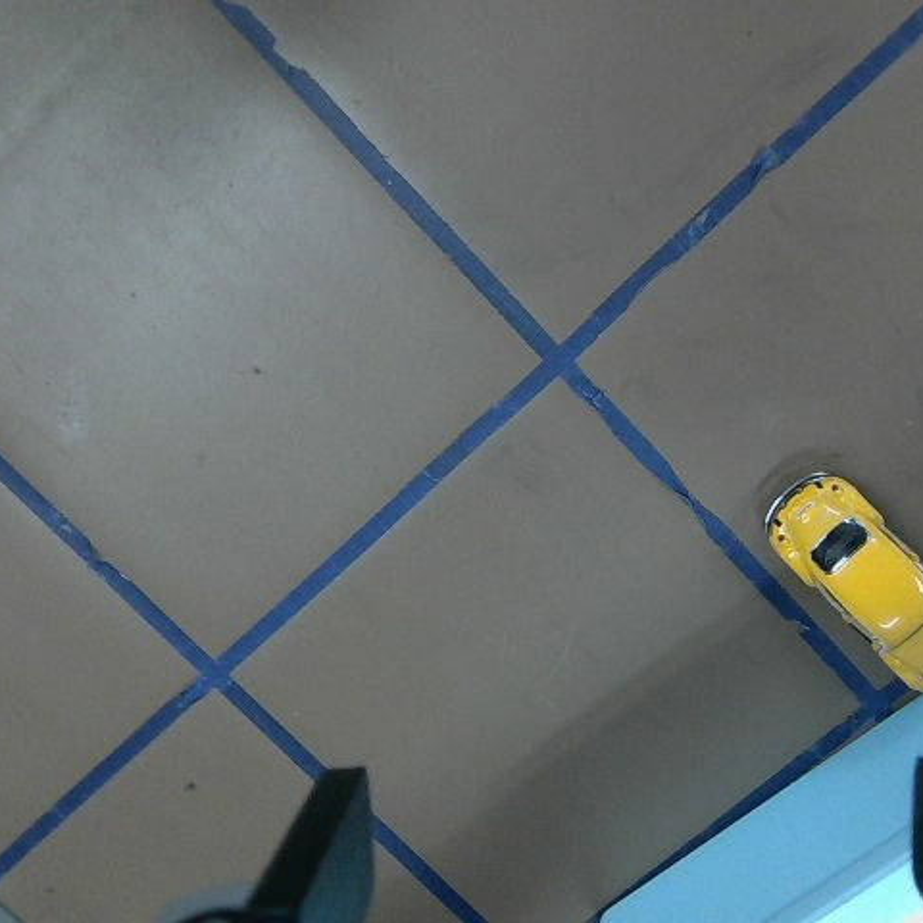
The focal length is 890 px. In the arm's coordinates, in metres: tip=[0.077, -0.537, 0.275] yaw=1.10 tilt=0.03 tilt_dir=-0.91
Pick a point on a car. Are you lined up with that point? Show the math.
Car: pixel (827, 533)
Where the gripper would land: (601, 503)
Gap right in the picture ≈ 0.101 m
Gap up in the picture ≈ -0.011 m
Picture right, in the arm's axes = (cos(yaw), sin(yaw)) = (cos(1.10), sin(1.10)) = (0.454, 0.891)
Picture up, in the arm's axes = (-sin(yaw), cos(yaw)) = (-0.891, 0.454)
Move = gap right × picture right + gap up × picture up = 0.101 × (0.454, 0.891) + (-0.011) × (-0.891, 0.454) = (0.056, 0.085) m
Target = tip + move = (0.077, -0.537) + (0.056, 0.085) = (0.133, -0.452) m
Distance to move = √(0.056² + 0.085²) = 0.102 m
Lined up (within 0.02 m)? 0.102 ≥ 0.02, so no
